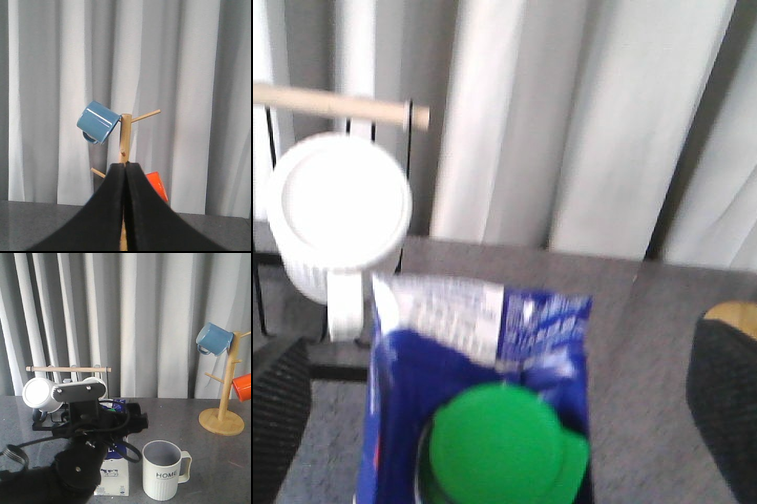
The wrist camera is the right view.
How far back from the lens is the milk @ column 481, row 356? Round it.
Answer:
Maybe 5 in.
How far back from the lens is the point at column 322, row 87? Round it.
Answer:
Maybe 19 in.
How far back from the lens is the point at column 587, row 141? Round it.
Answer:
Maybe 21 in.
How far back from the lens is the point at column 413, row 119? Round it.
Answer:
Maybe 14 in.
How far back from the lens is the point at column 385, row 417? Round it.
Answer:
Maybe 4 in.
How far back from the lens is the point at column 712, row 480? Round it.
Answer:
Maybe 14 in.
